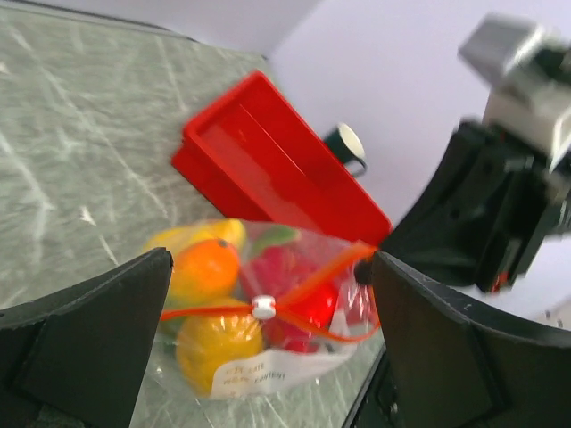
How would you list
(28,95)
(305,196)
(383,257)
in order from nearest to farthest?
1. (383,257)
2. (28,95)
3. (305,196)

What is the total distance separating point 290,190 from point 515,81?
518 millimetres

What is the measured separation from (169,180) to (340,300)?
1.092ft

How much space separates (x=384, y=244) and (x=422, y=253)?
2.5cm

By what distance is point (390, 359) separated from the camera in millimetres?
123

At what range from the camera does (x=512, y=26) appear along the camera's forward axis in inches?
6.92

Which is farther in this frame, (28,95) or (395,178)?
(395,178)

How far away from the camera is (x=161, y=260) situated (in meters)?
0.139

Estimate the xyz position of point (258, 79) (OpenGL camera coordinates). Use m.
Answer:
(-0.047, 0.249, -0.635)

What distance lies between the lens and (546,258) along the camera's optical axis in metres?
0.747

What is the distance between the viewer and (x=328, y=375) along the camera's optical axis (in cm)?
53.9

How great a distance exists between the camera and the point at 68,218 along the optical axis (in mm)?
369

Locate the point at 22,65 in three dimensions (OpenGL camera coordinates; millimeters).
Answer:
(-310, 179, -410)

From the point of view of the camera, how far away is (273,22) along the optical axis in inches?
31.22

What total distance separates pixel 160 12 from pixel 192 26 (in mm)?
79

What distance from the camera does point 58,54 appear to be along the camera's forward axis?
45.2 centimetres

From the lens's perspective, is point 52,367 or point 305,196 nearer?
point 52,367
